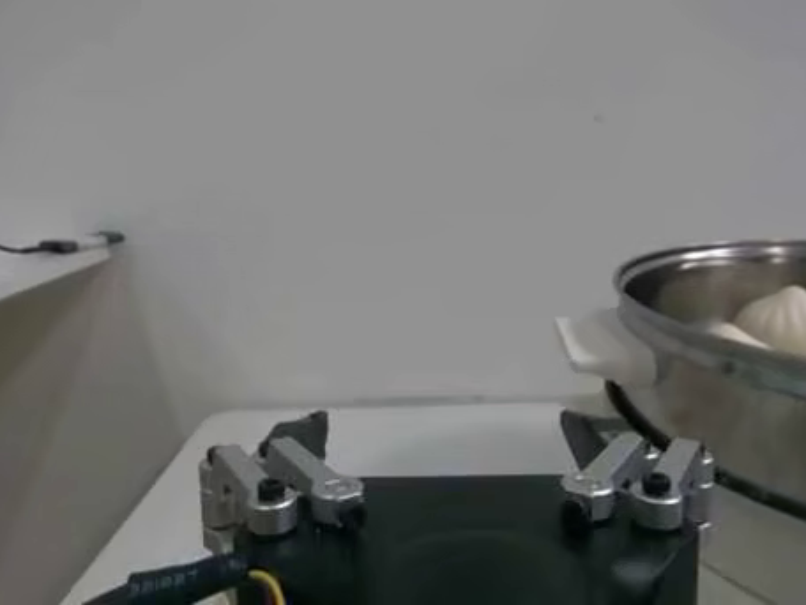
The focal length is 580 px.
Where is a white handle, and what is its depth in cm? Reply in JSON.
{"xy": [608, 352], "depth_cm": 32.3}
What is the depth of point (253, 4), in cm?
60.3
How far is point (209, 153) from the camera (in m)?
0.648
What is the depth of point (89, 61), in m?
0.629
